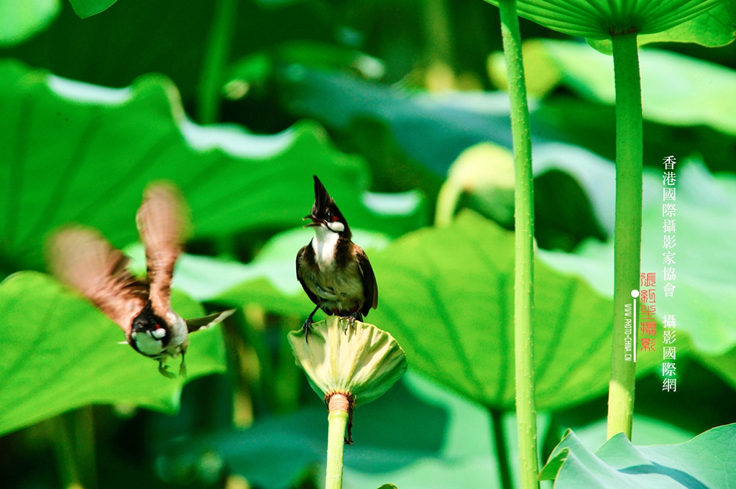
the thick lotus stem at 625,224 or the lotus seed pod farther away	the thick lotus stem
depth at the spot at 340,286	77cm
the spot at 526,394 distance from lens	85cm
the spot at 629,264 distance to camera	91cm
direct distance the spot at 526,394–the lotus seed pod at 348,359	17cm
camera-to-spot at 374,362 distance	77cm
